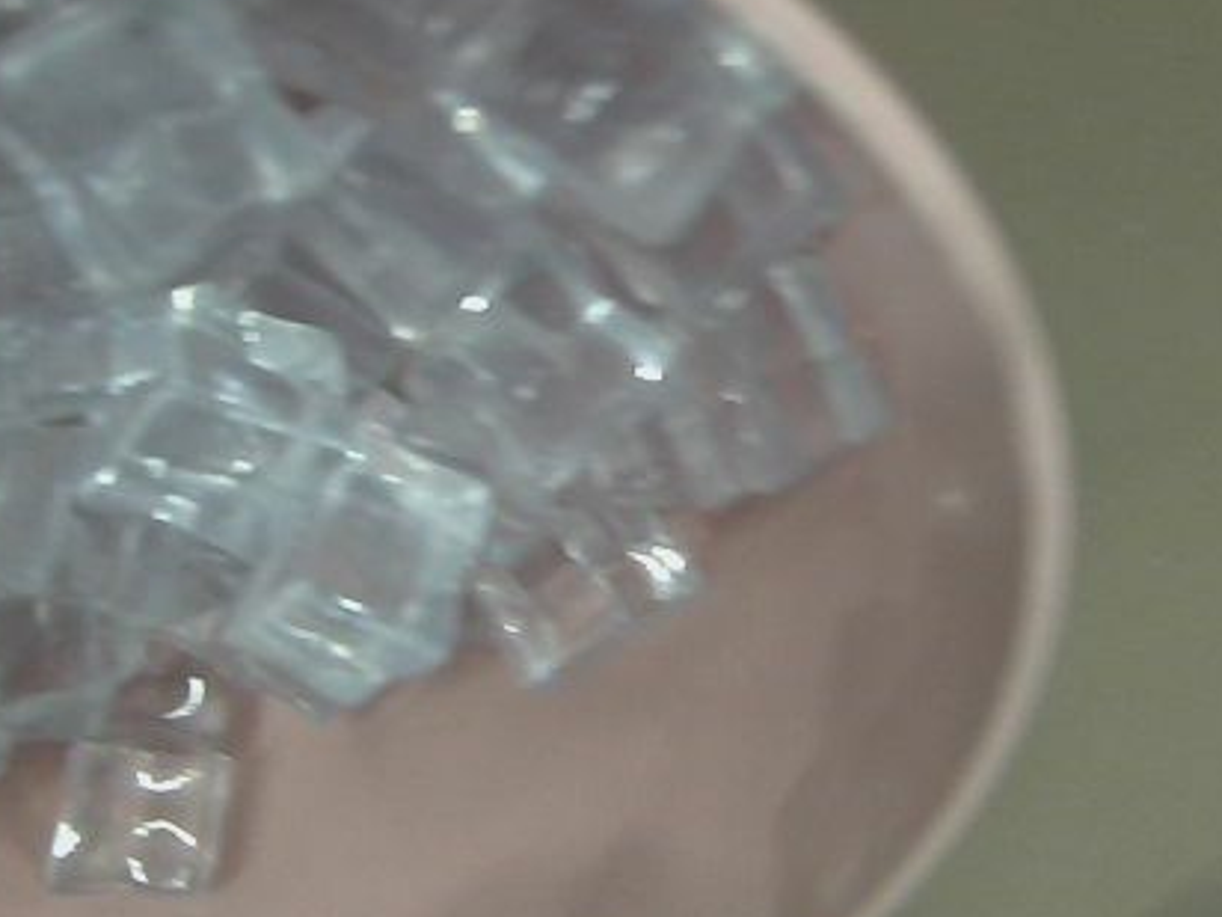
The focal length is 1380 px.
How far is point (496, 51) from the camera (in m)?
0.135
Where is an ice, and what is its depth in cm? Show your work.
Pixel: (137, 114)
Opposite edges: (75, 4), (230, 229)
Size in the image = √((230 - 75)² + (229 - 4)²) = 273 px
Actual size ≈ 2.8 cm
Depth = focal length · actual size / size in the image = 1380 · 2.8 / 273 = 14.2 cm
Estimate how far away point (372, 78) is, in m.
0.138
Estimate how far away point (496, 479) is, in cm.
17.9
